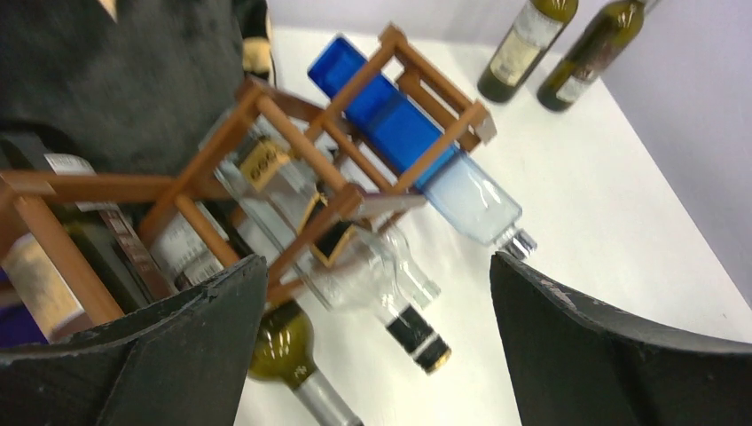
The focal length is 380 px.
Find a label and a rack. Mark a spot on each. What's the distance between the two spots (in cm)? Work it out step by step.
Label: at (267, 157), depth ≈ 32.2 cm
Rack: at (29, 188), depth ≈ 21.5 cm
Difference across the image ≈ 10.8 cm
Depth difference = 32.2 − 21.5 = 10.7 cm
Straight-line distance = √(difference across the image² + depth difference²) = √(10.8² + 10.7²) = 15.2 cm
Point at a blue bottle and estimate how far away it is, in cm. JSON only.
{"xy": [460, 190], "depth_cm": 40.2}
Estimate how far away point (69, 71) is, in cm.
28.6
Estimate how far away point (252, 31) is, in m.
0.418
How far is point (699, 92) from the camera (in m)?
0.749
